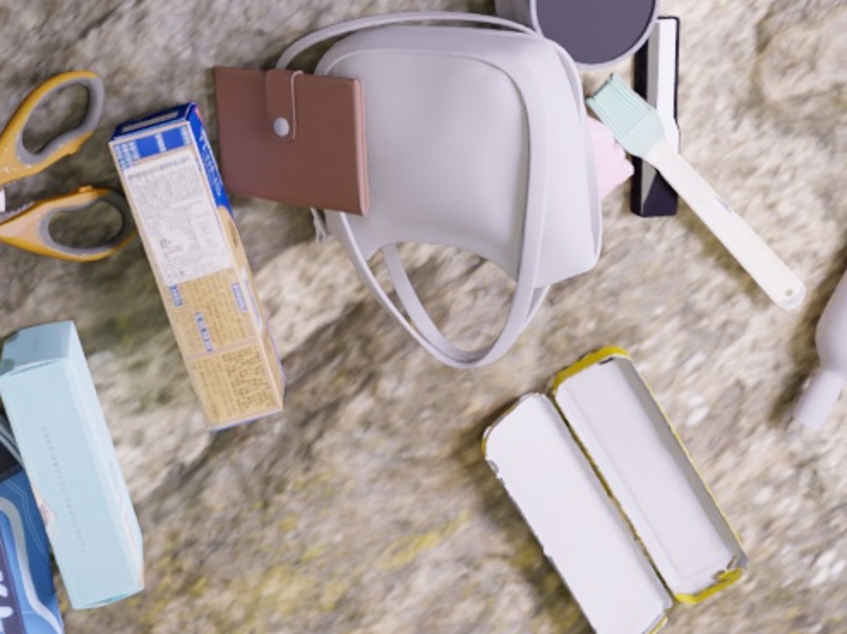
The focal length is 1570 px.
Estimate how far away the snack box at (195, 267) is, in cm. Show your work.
Edges: (149, 115), (251, 421)
True size across the view ~ 20.9 cm
Size in the image = sqrt((251 - 149)**2 + (421 - 115)**2) = 323 px
Distance = focal length * true size / size in the image = 1570 * 20.9 / 323 = 101.6 cm
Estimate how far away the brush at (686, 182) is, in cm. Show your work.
Edges: (599, 88), (804, 299)
True size across the view ~ 19.8 cm
Size in the image = sqrt((804 - 599)**2 + (299 - 88)**2) = 294 px
Distance = focal length * true size / size in the image = 1570 * 19.8 / 294 = 105.7 cm
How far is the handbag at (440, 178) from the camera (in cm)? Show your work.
Edges: (454, 11), (454, 367)
True size across the view ~ 22.7 cm
Size in the image = 367 - 11 = 356 px
Distance = focal length * true size / size in the image = 1570 * 22.7 / 356 = 100.1 cm
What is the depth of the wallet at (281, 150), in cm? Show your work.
Edges: (219, 140), (365, 140)
True size across the view ~ 9.2 cm
Size in the image = 365 - 219 = 146 px
Distance = focal length * true size / size in the image = 1570 * 9.2 / 146 = 98.9 cm
